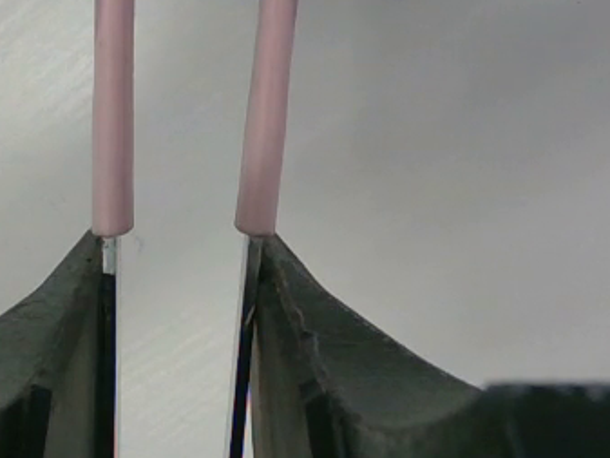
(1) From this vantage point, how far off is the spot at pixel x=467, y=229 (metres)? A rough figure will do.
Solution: 0.25 meters
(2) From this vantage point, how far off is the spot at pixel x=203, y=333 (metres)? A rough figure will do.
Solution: 0.25 meters
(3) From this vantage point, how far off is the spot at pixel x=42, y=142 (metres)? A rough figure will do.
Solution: 0.22 meters
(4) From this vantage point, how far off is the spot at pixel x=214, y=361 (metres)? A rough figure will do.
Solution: 0.26 meters
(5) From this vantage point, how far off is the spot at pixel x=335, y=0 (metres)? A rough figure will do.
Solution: 0.21 meters
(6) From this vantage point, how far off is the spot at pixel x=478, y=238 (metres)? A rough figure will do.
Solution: 0.25 meters
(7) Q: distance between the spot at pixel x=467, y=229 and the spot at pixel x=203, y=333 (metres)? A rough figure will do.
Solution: 0.09 meters
